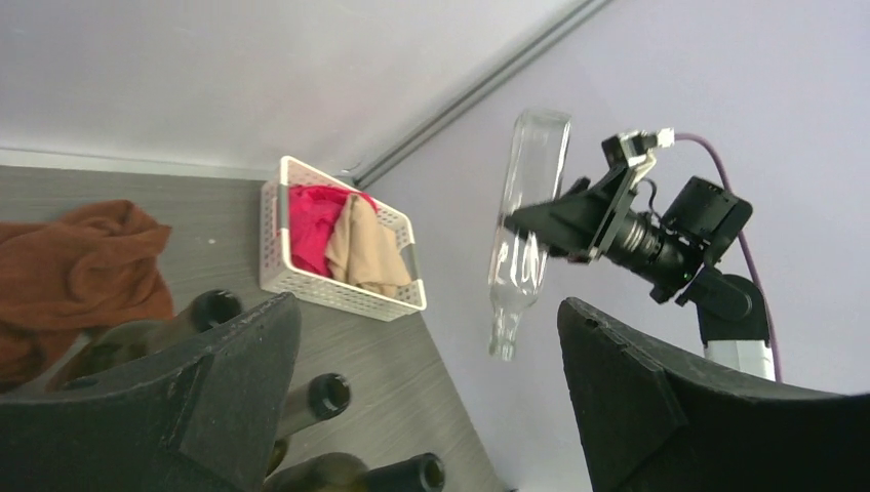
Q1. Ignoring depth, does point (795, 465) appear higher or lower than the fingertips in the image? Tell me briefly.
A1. In the image, point (795, 465) appears lower than the fingertips.

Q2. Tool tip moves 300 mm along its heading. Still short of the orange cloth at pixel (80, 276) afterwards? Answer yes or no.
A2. no

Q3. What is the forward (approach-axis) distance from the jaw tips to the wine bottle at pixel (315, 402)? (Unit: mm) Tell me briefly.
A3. 25 mm or so.

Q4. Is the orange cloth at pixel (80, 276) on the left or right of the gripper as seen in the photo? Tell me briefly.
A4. Left.

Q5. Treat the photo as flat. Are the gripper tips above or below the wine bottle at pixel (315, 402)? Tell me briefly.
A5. In the photo, the gripper tips are above the wine bottle at pixel (315, 402).

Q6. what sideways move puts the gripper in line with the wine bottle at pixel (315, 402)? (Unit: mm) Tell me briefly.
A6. Close to 74 mm to the left.

